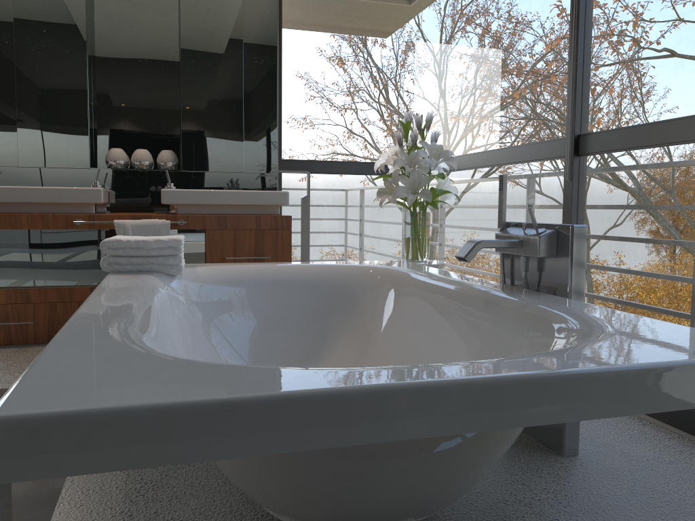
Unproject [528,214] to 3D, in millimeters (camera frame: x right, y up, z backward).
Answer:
(1913, 428, -6365)

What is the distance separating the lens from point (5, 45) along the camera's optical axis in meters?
3.53

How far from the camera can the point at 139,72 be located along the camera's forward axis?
3.96 meters

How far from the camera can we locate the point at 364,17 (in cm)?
1005

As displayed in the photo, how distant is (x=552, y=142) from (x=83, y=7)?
9.32 ft

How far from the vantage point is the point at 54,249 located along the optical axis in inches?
131

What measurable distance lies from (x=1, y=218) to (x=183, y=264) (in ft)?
4.69

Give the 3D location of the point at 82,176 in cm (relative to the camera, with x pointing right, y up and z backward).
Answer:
(-163, 48, -371)

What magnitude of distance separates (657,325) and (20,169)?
3.55m

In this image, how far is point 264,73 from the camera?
157 inches

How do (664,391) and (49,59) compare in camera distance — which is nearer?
(664,391)

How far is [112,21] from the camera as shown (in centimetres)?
389

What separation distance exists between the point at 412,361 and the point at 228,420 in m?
1.39

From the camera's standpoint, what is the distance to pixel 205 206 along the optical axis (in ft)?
11.8

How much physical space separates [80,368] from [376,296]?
1686 millimetres

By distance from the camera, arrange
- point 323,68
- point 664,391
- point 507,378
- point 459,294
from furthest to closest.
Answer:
point 323,68 > point 459,294 > point 664,391 > point 507,378

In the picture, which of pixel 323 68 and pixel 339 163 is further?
pixel 323 68

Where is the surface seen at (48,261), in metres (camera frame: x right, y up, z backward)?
(-1.64, -0.04, -3.31)

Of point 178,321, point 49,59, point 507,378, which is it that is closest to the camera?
point 507,378

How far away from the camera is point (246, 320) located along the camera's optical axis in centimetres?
252

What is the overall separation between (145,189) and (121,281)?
1951 mm

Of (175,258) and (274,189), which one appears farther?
(274,189)

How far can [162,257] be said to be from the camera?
232 cm
